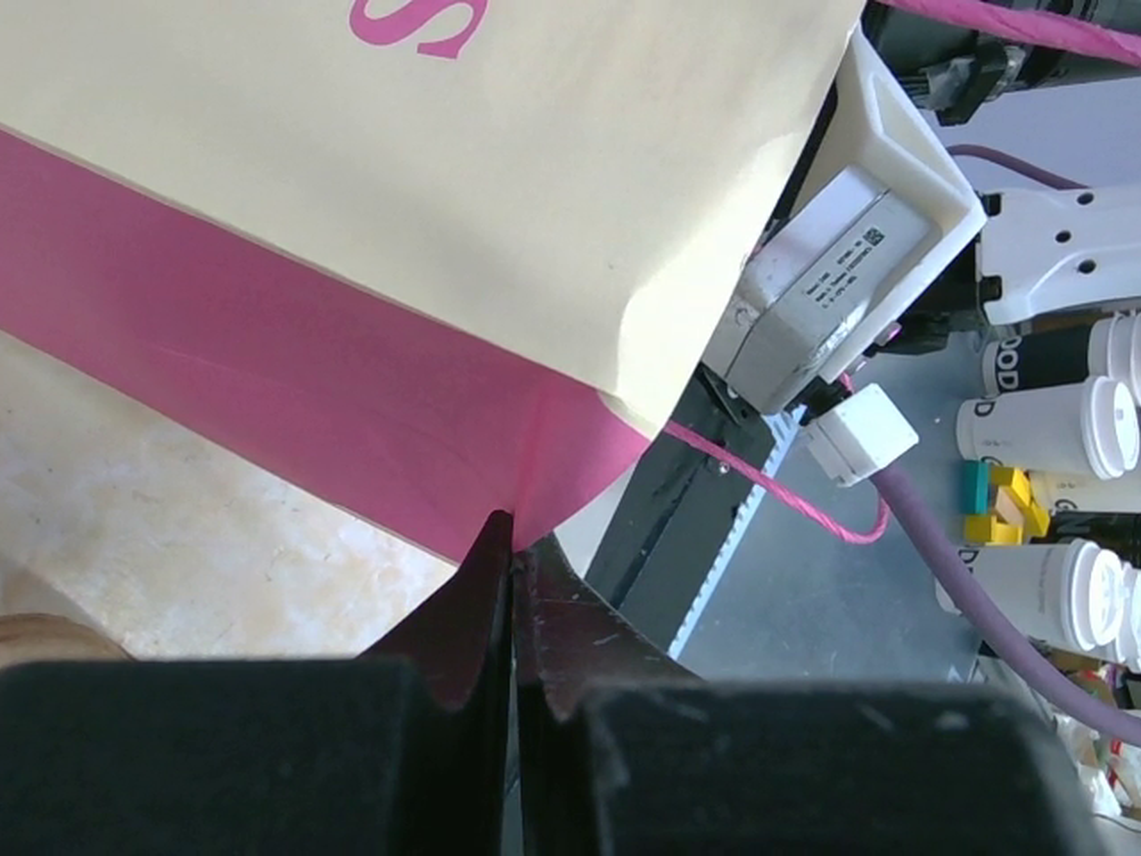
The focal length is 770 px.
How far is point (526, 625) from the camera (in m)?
0.091
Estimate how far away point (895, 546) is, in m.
0.663
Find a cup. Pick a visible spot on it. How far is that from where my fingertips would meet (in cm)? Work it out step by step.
Where the fingertips would meet: at (515, 528), depth ≈ 14.9 cm
Cup: at (1061, 428), depth ≈ 66.0 cm
Forward = object depth − fingertip depth = 66.0 − 14.9 = 51.1 cm
Right of the fingertips ≈ 47.3 cm
Down from the fingertips ≈ -1.9 cm
Total distance = √(forward² + right² + down²) = √(51.1² + 47.3² + (-1.9)²) = 69.7 cm
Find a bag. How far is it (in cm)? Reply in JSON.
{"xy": [368, 222], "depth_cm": 10.6}
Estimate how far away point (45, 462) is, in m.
0.276
